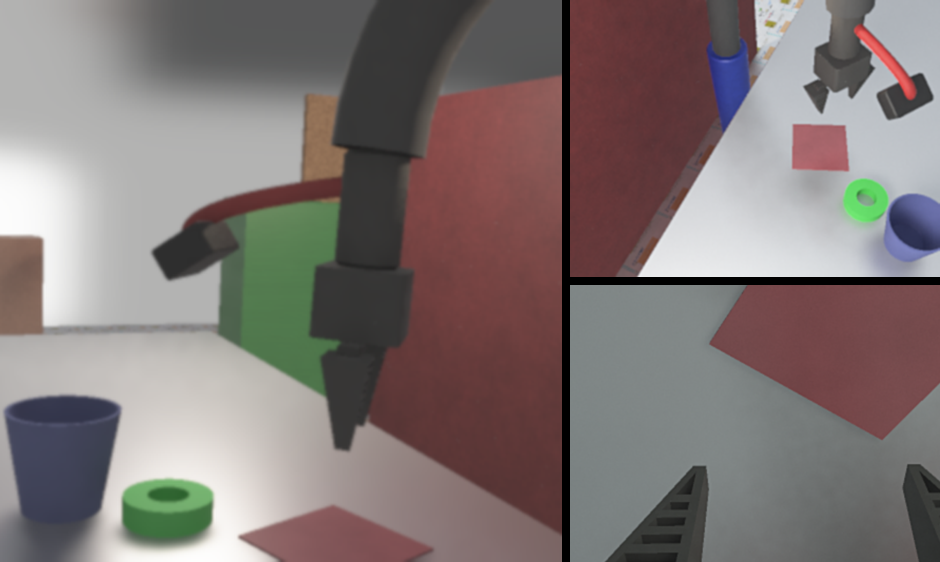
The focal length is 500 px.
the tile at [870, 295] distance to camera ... 202 millimeters
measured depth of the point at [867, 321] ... 209 millimeters
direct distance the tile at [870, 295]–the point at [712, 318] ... 67 millimeters
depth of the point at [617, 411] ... 247 millimeters
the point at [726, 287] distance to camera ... 205 millimeters
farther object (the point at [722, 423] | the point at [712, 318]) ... the point at [722, 423]
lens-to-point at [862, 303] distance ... 204 millimeters
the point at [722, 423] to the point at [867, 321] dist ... 87 millimeters
